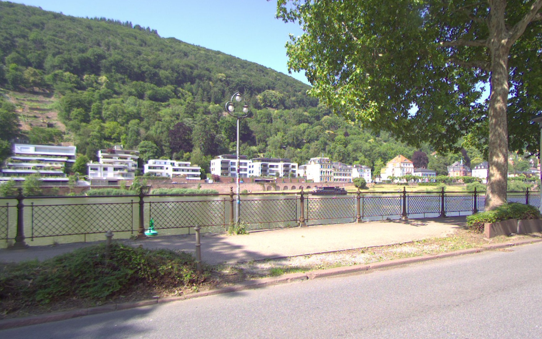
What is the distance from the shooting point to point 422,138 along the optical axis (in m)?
19.4

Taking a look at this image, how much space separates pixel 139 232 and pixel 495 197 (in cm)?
1119

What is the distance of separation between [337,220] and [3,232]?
9.33 metres

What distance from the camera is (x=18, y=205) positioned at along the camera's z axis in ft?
25.1

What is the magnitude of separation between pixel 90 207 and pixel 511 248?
10471 millimetres

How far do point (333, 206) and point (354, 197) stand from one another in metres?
1.01

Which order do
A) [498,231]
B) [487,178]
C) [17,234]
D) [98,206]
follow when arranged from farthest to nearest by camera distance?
[487,178] > [498,231] > [98,206] > [17,234]

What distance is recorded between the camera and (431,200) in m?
14.2

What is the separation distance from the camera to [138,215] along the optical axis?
28.7ft

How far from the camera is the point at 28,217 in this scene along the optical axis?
7735 mm

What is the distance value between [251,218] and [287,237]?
1864 millimetres

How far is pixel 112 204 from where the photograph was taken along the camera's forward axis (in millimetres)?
8570

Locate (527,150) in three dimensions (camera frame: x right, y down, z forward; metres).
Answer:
(17.45, -1.26, 21.67)

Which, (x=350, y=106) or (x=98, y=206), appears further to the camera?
(x=350, y=106)

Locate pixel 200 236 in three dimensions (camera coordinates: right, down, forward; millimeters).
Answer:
(-1824, 1685, 8728)

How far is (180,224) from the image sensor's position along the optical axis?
9318 mm

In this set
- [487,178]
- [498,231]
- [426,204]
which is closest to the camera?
[498,231]

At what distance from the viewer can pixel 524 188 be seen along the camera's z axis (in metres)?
17.9

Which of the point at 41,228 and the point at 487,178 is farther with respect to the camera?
the point at 487,178

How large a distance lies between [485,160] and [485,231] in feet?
10.1

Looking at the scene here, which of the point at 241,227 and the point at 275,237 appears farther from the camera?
the point at 241,227

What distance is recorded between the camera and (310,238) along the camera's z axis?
8.51m

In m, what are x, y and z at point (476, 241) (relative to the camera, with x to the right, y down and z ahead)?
(5.58, 1.86, 8.62)
